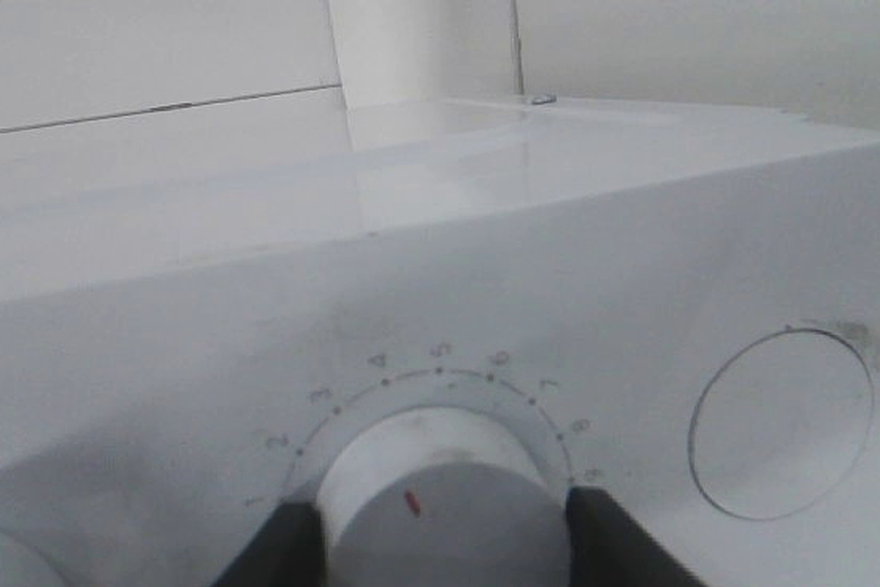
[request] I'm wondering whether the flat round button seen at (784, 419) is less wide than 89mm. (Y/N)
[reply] Y
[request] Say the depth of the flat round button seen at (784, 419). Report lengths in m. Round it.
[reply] approx. 0.14m
